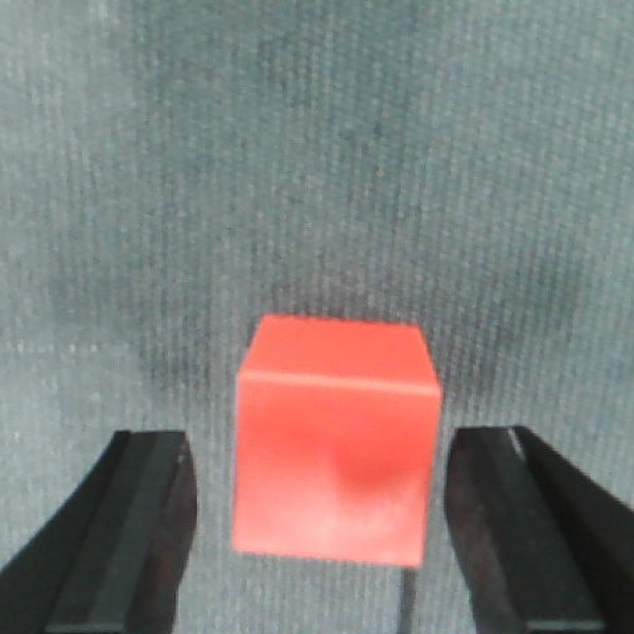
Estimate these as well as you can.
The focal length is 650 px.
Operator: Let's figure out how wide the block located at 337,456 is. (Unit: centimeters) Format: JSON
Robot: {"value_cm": 3}
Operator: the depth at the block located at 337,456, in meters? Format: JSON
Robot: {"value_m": 0.11}
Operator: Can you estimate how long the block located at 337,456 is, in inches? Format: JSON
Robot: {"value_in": 2}
